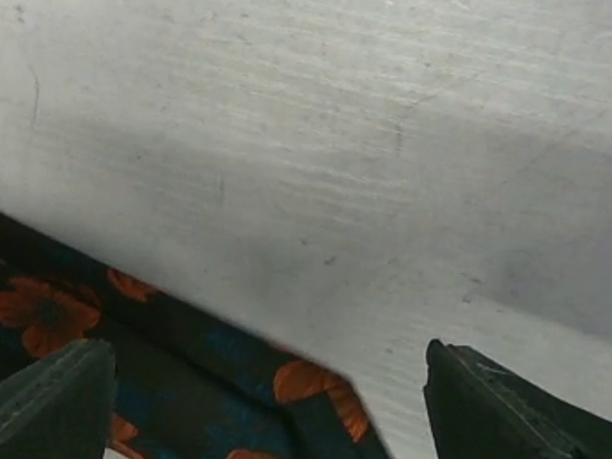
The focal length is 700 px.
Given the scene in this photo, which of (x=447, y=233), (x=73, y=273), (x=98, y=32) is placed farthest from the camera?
(x=73, y=273)

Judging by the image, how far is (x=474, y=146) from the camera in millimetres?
158

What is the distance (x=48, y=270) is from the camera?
0.23 m

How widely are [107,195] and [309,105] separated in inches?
2.99

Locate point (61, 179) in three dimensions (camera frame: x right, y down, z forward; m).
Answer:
(-0.077, -0.016, 0.217)

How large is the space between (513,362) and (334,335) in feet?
0.16

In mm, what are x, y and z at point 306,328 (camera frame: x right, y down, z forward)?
(0, 28, 198)

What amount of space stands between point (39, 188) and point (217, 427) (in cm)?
9.6

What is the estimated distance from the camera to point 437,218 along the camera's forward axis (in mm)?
168

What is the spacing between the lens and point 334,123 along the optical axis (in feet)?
0.56

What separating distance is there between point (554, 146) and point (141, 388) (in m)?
0.15

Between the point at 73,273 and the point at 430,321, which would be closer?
the point at 430,321

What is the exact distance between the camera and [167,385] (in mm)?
220

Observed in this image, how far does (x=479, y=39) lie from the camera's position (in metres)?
0.15

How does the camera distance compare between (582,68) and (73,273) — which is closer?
(582,68)

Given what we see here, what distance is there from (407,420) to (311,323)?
38 millimetres

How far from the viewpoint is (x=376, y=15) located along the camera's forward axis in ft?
0.51

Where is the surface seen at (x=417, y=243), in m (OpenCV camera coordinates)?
(0.027, 0.004, 0.173)

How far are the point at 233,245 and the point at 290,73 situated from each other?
0.05m

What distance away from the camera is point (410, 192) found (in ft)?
0.55

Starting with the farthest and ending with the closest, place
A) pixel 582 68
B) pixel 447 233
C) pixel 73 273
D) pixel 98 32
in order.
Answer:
pixel 73 273
pixel 98 32
pixel 447 233
pixel 582 68

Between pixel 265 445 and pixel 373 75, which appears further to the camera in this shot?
pixel 265 445

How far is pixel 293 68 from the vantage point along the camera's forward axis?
170mm
